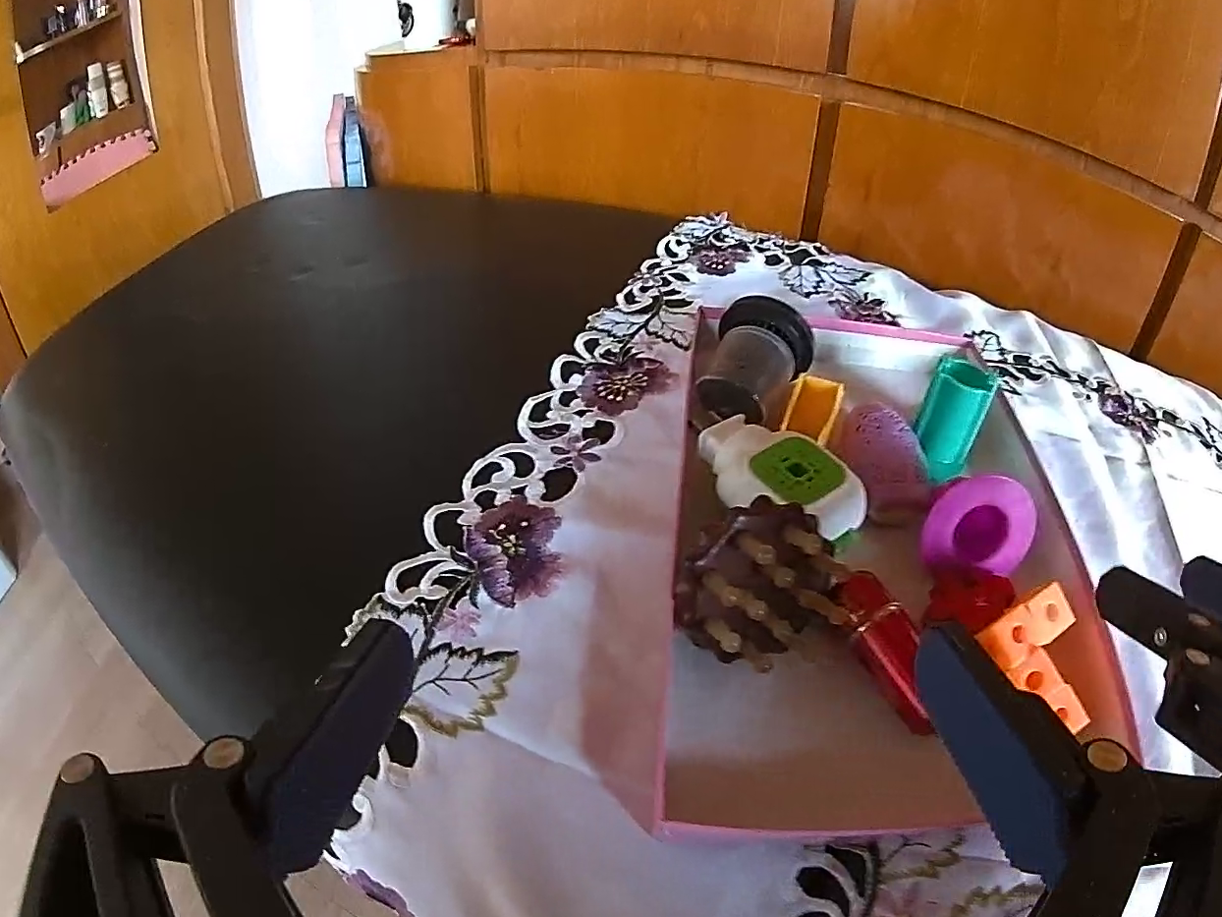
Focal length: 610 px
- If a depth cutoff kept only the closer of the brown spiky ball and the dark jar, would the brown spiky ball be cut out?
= no
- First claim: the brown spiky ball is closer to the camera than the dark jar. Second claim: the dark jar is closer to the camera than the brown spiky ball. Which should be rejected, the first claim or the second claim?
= the second claim
